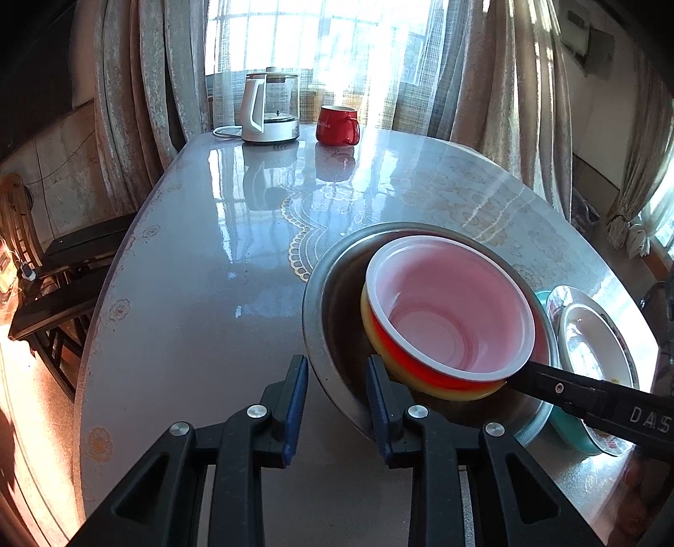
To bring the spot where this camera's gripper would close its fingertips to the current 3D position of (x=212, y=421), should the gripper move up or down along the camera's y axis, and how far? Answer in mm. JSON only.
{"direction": "down", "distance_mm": 45}

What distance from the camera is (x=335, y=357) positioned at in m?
0.127

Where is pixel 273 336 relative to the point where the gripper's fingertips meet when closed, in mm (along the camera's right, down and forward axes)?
(-44, -3, 51)

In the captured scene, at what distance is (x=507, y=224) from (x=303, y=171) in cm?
35.9

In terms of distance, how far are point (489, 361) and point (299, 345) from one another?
0.130 metres

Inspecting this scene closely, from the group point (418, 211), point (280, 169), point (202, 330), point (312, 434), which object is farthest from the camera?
point (280, 169)

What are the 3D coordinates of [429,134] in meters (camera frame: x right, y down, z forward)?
(0.436, -0.735, 0.977)

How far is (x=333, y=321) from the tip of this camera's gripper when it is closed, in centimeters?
2.4

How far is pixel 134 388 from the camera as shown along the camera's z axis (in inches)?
5.25

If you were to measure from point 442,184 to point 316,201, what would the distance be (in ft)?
0.874

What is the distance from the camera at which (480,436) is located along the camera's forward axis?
6.4 centimetres

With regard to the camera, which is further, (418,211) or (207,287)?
(418,211)

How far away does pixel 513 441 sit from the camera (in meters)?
0.056

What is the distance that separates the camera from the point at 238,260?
0.754ft

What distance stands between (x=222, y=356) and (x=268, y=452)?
0.117 meters

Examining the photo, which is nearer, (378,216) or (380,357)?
(380,357)

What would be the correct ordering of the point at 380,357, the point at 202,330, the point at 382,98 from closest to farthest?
the point at 380,357
the point at 202,330
the point at 382,98

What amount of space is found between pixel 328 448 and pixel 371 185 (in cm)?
35.8

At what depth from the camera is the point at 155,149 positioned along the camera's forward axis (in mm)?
690

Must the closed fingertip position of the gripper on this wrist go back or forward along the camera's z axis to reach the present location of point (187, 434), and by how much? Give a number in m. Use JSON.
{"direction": "back", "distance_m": 0.068}

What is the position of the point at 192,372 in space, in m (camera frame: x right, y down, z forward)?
(-0.098, 0.055, 0.153)

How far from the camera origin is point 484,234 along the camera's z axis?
1.057 ft

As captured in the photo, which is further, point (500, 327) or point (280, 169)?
point (280, 169)

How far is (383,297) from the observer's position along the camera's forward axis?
0.161 metres

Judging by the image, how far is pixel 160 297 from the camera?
0.623ft

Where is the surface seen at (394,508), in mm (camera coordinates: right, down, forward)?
(34, 125, 109)

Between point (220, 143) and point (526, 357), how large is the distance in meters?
0.651
